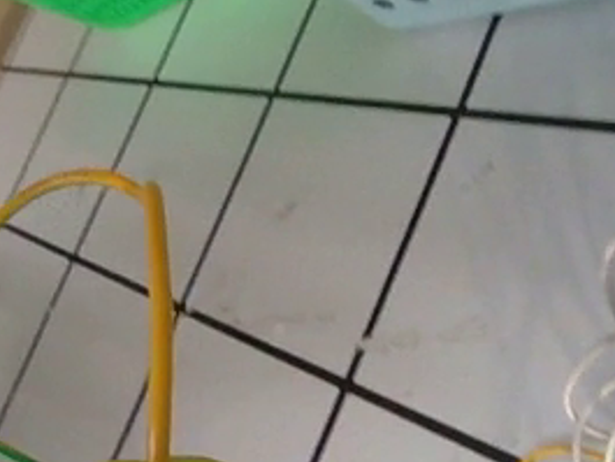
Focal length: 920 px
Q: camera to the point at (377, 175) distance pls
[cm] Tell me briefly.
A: The camera is 34cm from the point at (377, 175).
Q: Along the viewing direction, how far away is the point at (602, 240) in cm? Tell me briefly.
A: That's 27cm.
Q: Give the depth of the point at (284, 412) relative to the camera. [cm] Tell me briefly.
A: The camera is 33cm from the point at (284, 412).
